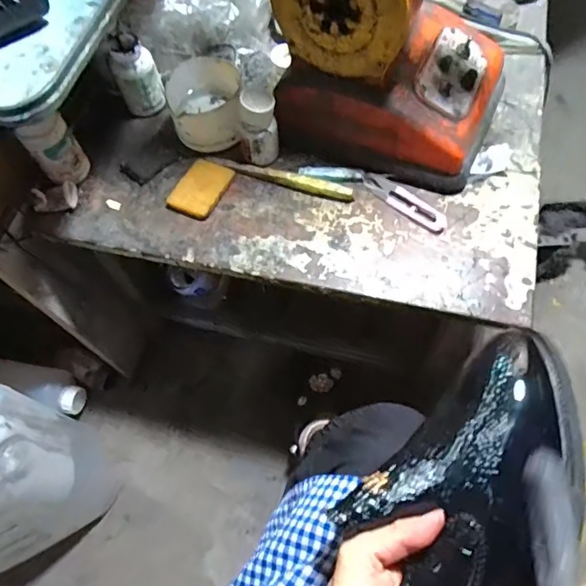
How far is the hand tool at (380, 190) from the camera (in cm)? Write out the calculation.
Opposite edges: (307, 166), (446, 227)
Physical span parallel to the image plane: about 16.9 cm
Span in pixels = sqrt((446 - 307)^2 + (227 - 166)^2) = 152 px
Focal length: about 490 px
Depth = focal length * physical span / span in pixels = 490 * 16.9 / 152 = 54.5 cm
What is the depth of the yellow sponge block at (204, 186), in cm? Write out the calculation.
Opposite edges: (216, 163), (183, 214)
Physical span parallel to the image plane: about 6.8 cm
Span in pixels = sqrt((216 - 183)^2 + (214 - 163)^2) = 61 px
Depth = focal length * physical span / span in pixels = 490 * 6.8 / 61 = 54.6 cm
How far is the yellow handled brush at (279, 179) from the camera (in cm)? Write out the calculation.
Opposite edges: (205, 159), (353, 196)
Physical span parallel to the image plane: about 17.3 cm
Span in pixels = sqrt((353 - 205)^2 + (196 - 159)^2) = 153 px
Depth = focal length * physical span / span in pixels = 490 * 17.3 / 153 = 55.4 cm
